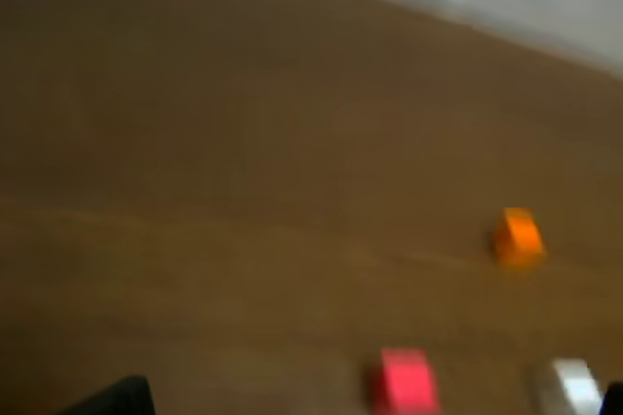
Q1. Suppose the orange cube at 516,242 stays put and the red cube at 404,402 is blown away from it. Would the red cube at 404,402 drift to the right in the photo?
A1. no

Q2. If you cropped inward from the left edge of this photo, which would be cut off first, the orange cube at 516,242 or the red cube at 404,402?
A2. the red cube

